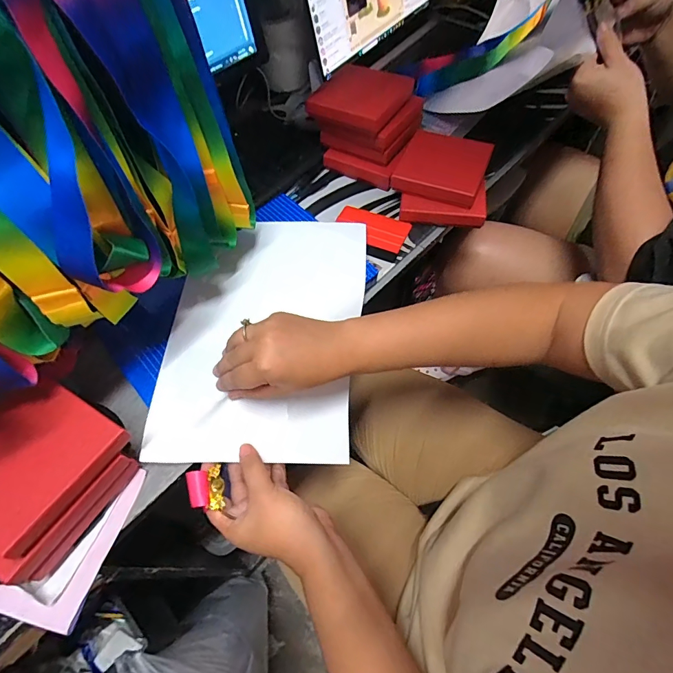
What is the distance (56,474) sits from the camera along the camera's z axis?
1.010 feet

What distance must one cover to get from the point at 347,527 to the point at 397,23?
878mm

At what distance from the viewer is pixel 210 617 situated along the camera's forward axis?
1.992 ft

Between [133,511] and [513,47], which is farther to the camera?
[513,47]

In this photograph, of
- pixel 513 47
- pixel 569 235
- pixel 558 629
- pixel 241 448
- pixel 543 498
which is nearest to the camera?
pixel 558 629

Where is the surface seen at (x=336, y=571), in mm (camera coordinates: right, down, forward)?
(0, 192, 319)

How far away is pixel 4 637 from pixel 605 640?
1.412 ft

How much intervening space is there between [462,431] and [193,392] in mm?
352

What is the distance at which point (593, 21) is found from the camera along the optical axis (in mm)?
481

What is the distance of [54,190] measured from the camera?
0.248 meters

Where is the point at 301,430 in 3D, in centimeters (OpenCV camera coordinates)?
(-3.7, 10.0, 41.5)

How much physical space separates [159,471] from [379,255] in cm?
34.9

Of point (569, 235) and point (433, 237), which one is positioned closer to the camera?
point (433, 237)

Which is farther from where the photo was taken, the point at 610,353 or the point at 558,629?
the point at 610,353

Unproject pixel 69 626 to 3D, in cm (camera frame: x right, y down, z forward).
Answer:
(-21.9, 23.8, 31.9)

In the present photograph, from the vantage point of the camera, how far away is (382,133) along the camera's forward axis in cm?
51.3

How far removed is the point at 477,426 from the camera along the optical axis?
0.532m

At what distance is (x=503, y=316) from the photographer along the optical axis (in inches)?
14.21

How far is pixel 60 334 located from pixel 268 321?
170 millimetres

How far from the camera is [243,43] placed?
1.851 feet

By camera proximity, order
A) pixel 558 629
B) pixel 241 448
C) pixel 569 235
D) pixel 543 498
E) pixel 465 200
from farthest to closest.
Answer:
pixel 569 235 > pixel 465 200 > pixel 241 448 > pixel 543 498 > pixel 558 629

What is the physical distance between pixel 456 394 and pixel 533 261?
27.1cm

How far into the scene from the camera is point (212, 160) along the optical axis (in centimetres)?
35.5
